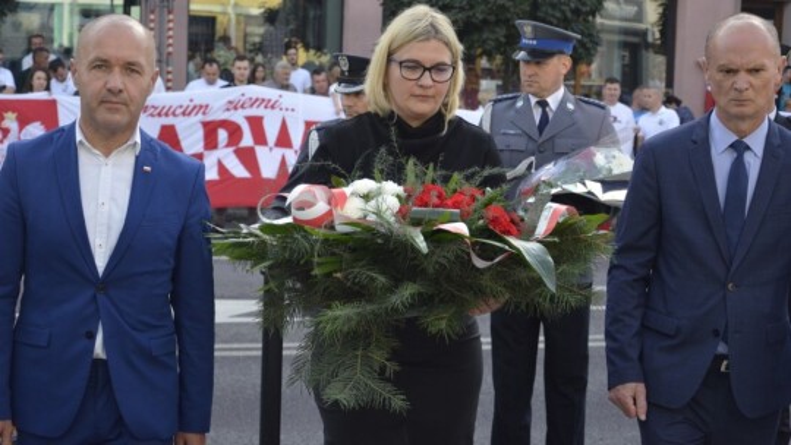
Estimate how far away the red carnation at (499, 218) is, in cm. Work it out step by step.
Endpoints: (487, 206), (516, 236)
Real size ≈ 11.6 cm
Size in pixels = √((516 − 487)² + (236 − 206)²) = 42 px
Focal length ≈ 1420 px
Distance from the camera = focal length × real size / size in pixels = 1420 × 11.6 / 42 = 392.2 cm
